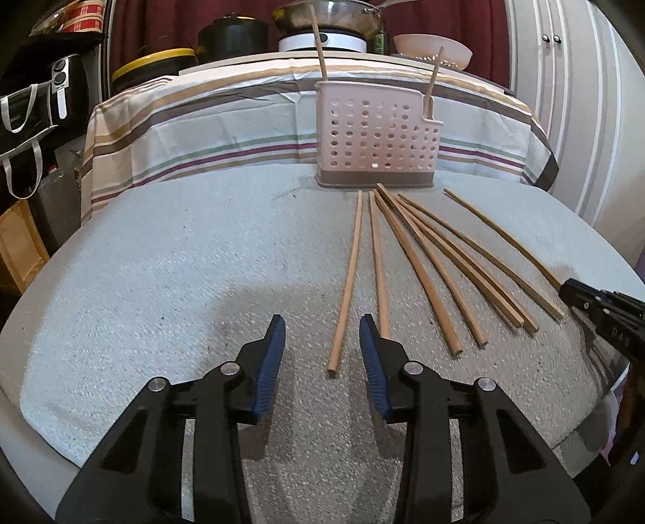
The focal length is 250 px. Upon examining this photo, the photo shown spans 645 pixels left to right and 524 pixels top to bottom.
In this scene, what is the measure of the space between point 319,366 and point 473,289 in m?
0.134

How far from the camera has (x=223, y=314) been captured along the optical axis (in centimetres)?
15.4

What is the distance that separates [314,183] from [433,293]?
239 millimetres

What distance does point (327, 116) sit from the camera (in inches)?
10.94

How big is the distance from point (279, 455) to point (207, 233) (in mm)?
214

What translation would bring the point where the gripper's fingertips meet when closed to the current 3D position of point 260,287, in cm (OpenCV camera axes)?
(-4.5, -1.5, 4.5)

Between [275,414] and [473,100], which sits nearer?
[275,414]

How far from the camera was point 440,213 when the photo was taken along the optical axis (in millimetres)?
275

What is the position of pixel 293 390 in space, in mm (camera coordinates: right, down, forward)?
(-15, 67, 115)

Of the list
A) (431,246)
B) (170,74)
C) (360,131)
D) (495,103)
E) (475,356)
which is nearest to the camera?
(475,356)

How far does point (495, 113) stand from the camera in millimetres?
427

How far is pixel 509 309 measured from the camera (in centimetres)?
14.3

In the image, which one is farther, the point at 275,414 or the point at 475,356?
the point at 475,356

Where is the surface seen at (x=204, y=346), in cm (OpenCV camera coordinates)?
(-7.2, 5.2, 13.2)

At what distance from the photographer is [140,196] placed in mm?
348

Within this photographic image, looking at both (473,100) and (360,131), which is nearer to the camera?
(360,131)

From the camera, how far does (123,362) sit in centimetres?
11.3

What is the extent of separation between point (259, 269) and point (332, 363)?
3.83 inches

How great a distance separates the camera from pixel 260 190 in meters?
0.322

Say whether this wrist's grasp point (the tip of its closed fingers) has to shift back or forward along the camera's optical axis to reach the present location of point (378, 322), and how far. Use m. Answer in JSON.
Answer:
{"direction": "forward", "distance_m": 0.019}

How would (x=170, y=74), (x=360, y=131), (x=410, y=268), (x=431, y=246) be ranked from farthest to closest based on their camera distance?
1. (x=170, y=74)
2. (x=360, y=131)
3. (x=431, y=246)
4. (x=410, y=268)

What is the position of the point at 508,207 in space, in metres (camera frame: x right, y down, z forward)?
(0.298, -0.086, 0.312)

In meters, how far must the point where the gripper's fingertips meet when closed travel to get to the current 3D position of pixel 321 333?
0.017

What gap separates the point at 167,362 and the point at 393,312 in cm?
14.7

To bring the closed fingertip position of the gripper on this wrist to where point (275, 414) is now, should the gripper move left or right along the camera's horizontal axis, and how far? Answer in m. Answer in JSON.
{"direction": "left", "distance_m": 0.023}

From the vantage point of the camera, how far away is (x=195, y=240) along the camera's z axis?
0.224m

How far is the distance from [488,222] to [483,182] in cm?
21.1
